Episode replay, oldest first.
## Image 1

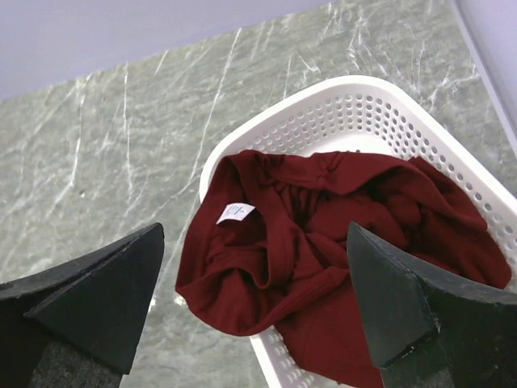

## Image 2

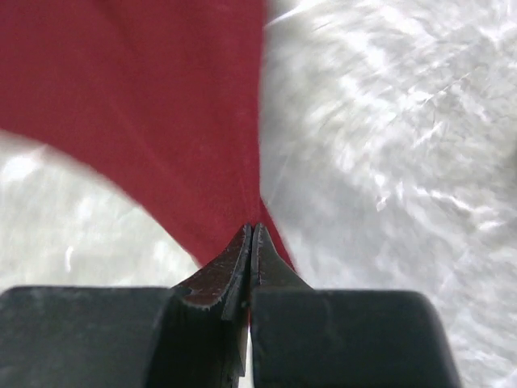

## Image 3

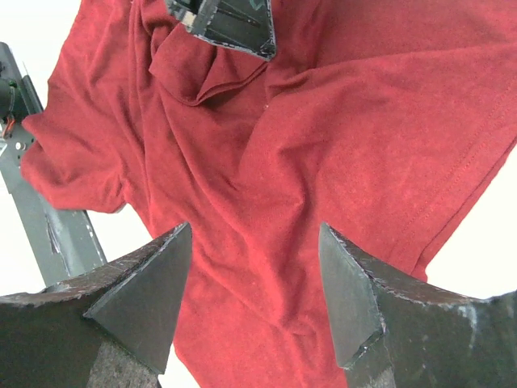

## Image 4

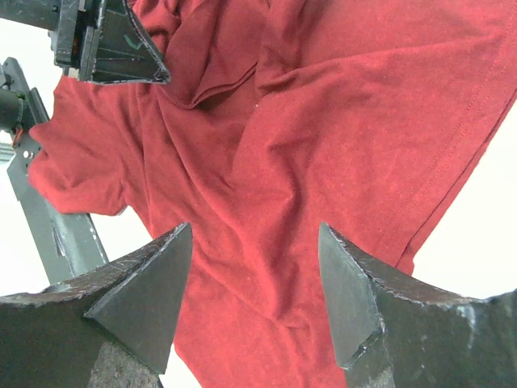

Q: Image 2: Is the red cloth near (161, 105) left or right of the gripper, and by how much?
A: For the red cloth near (161, 105): 69 millimeters to the left.
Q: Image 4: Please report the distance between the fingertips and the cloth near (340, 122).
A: Distance is 164 millimeters.
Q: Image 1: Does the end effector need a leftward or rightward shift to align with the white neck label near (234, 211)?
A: The white neck label near (234, 211)? left.
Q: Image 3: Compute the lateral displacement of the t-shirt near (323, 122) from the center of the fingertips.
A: Probably 53 millimeters to the right.
